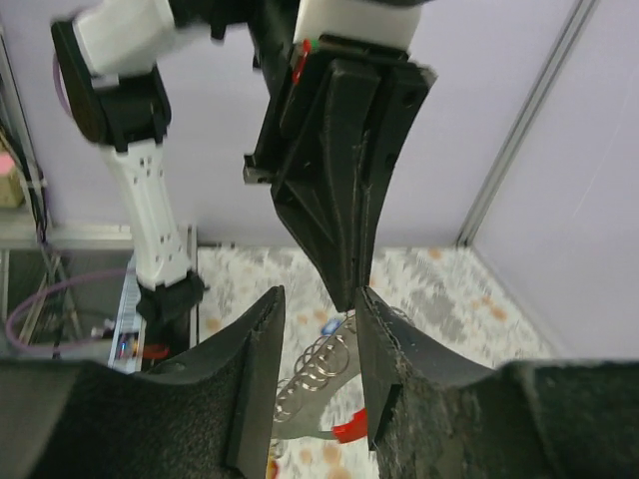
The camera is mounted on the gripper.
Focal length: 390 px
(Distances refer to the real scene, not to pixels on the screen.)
A straight line from the point at (405, 334) to the point at (374, 210) would be 0.118 meters long.
Seen from the camera, of the point at (140, 191) and the point at (419, 263) the further one is the point at (419, 263).
Seen from the camera, the point at (272, 264) lies at a depth of 0.847 meters.
The real-world distance between the point at (272, 264) and the point at (10, 252) is approximately 0.498 meters.
The vector from the point at (419, 263) to the point at (431, 355) has a length of 0.899 meters.
Between the point at (374, 210) and the point at (405, 334), the greater distance from the camera belongs to the point at (374, 210).
In the comparison between the point at (10, 252) and the point at (431, 355), the closer to the camera is the point at (431, 355).
